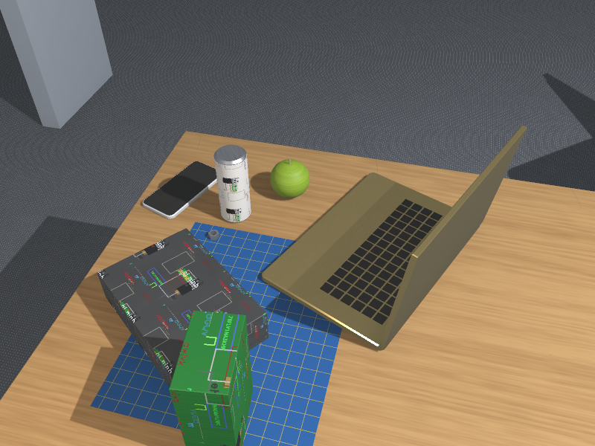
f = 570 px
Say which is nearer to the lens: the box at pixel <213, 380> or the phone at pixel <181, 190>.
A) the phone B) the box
B)
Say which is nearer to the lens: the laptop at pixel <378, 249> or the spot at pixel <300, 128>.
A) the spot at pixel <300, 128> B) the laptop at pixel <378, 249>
B)
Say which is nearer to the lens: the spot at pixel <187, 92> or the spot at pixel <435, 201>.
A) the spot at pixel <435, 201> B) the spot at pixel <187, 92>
A)
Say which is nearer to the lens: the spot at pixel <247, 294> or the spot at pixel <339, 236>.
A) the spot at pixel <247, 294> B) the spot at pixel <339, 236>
A)
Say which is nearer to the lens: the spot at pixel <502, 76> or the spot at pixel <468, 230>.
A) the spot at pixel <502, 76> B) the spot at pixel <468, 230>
B)
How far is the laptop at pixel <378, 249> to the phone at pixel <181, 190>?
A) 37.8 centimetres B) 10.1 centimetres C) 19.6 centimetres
A)
